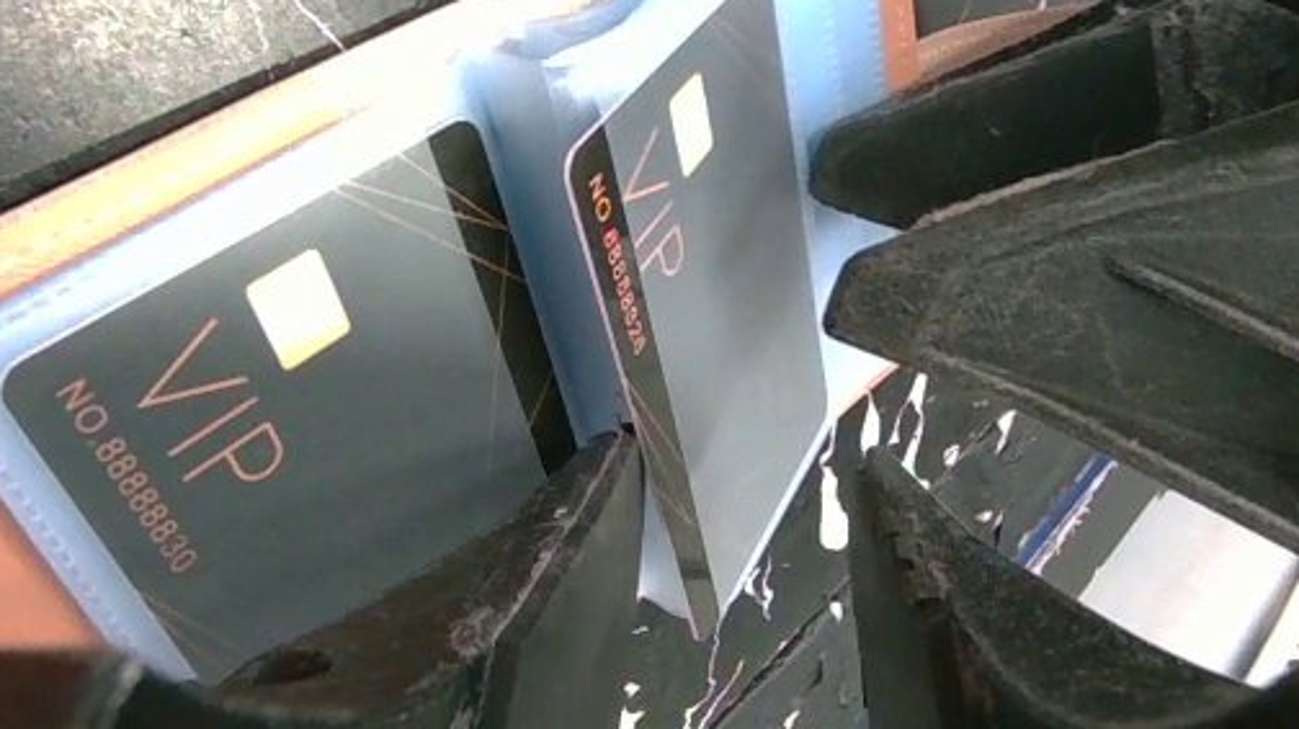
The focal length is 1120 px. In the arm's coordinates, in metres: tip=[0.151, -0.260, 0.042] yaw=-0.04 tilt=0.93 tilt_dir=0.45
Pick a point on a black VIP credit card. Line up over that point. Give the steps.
Black VIP credit card: pixel (289, 408)
Where the gripper would land: (677, 430)
Gap right in the image ≈ -0.049 m
Gap up in the image ≈ 0.023 m
Image right, in the arm's axes = (cos(yaw), sin(yaw)) = (cos(-0.04), sin(-0.04)) = (0.999, -0.040)
Image up, in the arm's axes = (-sin(yaw), cos(yaw)) = (0.040, 0.999)
Move = gap right · image right + gap up · image up = -0.049 · (0.999, -0.040) + 0.023 · (0.040, 0.999) = (-0.048, 0.025) m
New position = tip + move = (0.151, -0.260) + (-0.048, 0.025) = (0.103, -0.235) m
Length of the move = √((-0.048)² + 0.025²) = 0.054 m
Lined up already (within 0.02 m)? 0.054 ≥ 0.02, so no
